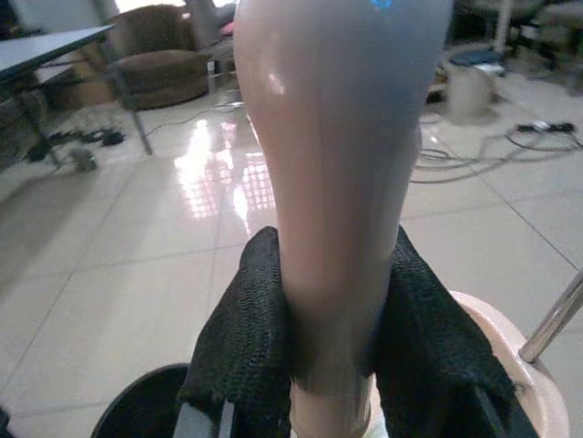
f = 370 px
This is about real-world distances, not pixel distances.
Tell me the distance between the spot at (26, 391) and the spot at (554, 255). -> About 144 cm
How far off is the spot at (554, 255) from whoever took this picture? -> About 104 cm
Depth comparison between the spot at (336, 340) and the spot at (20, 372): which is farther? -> The spot at (20, 372)
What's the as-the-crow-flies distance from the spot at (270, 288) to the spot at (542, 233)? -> About 128 cm
